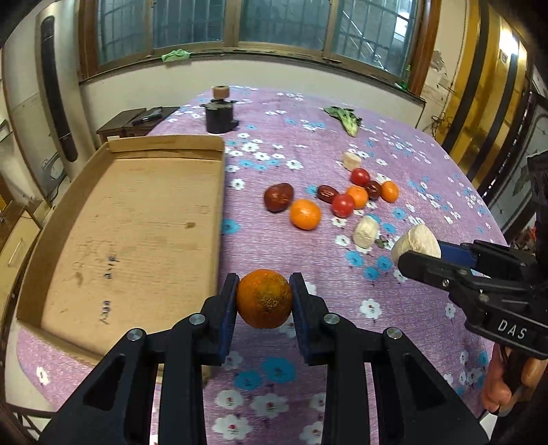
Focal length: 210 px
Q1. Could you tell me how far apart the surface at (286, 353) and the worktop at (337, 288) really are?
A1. 8cm.

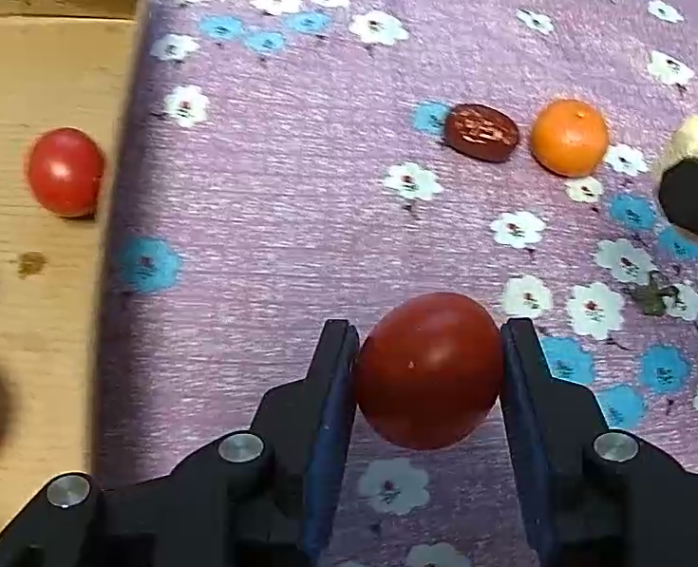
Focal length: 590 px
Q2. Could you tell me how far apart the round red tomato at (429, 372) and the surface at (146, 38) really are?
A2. 22cm.

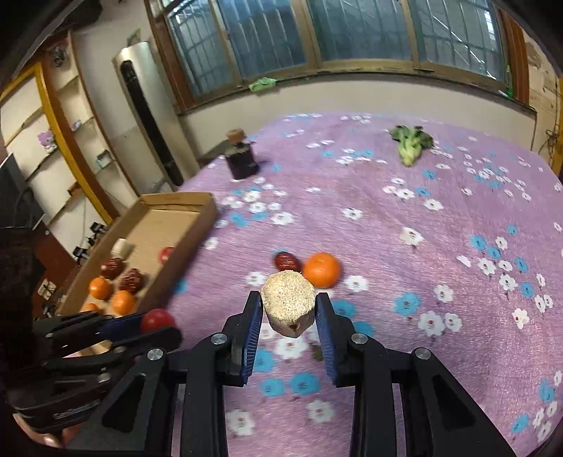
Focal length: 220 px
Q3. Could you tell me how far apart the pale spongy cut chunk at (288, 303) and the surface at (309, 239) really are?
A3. 14cm.

